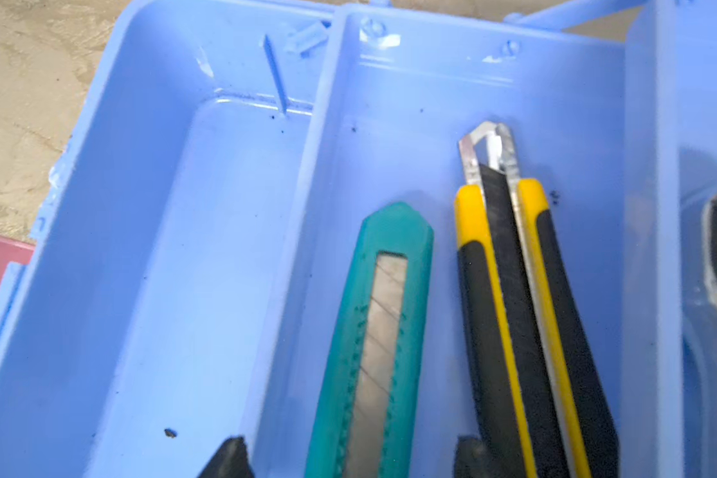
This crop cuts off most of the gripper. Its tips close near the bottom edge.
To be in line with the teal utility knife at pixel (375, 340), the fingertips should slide 0.009 m to the right.
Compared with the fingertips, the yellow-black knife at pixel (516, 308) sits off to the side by 0.050 m to the right.
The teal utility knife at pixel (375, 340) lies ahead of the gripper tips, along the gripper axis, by 0.040 m.
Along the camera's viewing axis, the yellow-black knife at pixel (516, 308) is 0.128 m out.
